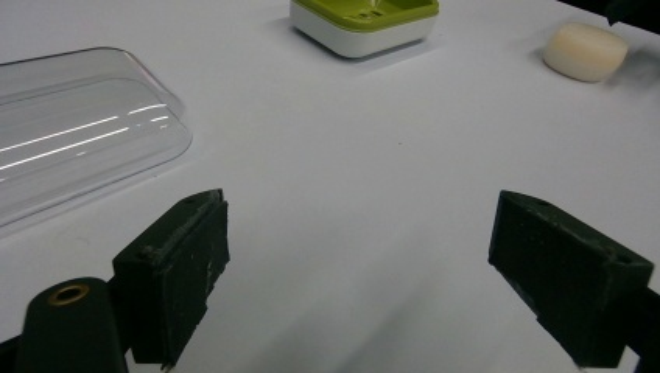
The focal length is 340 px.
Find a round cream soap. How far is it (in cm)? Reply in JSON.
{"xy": [586, 50], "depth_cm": 32.3}
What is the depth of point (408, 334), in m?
0.14
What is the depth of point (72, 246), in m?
0.15
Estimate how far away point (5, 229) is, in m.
0.15
